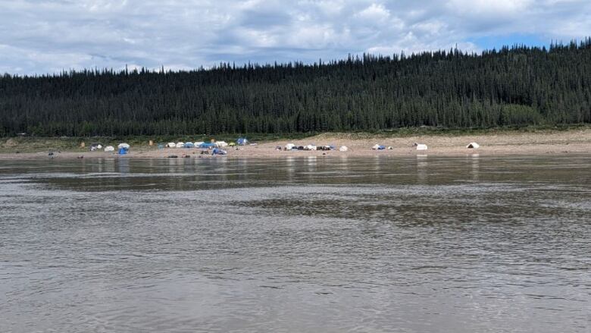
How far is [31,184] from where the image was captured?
123ft

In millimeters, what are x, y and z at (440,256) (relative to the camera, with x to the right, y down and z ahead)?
(3030, 1883, 13109)

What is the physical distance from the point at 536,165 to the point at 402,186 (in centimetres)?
2191

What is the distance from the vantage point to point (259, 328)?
341 inches

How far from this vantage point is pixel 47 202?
26.0 meters

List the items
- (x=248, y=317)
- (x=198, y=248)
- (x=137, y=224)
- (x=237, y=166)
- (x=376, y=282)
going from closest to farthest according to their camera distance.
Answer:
(x=248, y=317)
(x=376, y=282)
(x=198, y=248)
(x=137, y=224)
(x=237, y=166)

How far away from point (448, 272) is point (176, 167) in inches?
1953

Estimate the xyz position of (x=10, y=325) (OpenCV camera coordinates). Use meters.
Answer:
(-4.08, 2.27, 8.98)

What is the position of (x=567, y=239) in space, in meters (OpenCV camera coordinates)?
(6.47, 1.73, 14.95)

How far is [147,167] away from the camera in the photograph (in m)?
61.1

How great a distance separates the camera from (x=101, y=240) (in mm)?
16078

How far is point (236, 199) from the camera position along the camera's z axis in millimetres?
26500

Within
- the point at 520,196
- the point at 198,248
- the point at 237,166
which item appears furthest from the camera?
the point at 237,166

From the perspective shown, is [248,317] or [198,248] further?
[198,248]

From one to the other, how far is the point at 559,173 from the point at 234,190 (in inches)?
810

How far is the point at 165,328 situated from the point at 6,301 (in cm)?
324

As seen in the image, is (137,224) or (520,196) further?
(520,196)

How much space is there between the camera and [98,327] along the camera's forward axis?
8.84 meters

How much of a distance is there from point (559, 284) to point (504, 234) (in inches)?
202

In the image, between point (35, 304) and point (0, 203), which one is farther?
point (0, 203)

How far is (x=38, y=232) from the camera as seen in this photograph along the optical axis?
58.0 ft

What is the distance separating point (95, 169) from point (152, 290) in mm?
49927

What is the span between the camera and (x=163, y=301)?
10.1 meters
